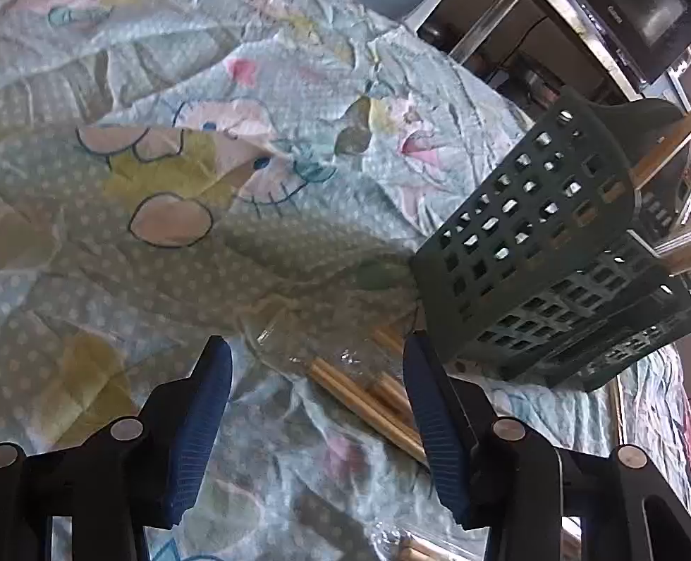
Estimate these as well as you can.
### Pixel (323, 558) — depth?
11.8 centimeters or so.

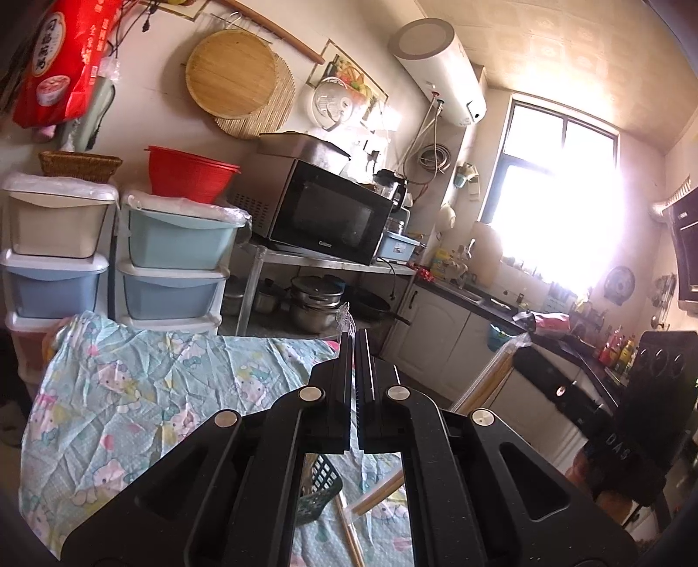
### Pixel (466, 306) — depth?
149.7 centimeters or so.

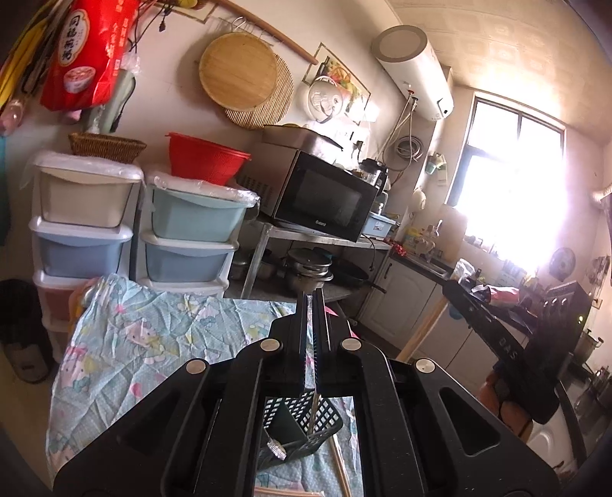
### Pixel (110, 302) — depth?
38.9 centimeters or so.

